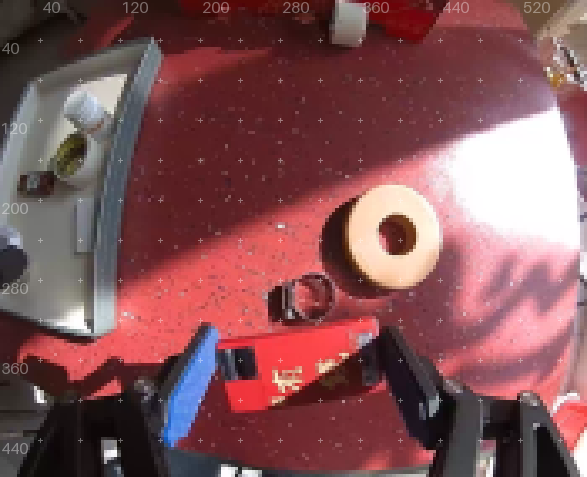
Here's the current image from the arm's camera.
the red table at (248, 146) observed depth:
0.23 m.
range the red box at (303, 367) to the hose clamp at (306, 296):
0.11 m.
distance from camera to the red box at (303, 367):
0.11 m.
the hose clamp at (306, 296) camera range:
0.22 m.
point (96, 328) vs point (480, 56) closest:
Point (96, 328).
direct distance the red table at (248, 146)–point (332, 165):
0.07 m.
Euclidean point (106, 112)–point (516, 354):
0.48 m.
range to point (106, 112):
0.21 m.
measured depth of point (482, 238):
0.23 m.
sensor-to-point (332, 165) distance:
0.23 m.
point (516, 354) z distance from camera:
0.22 m.
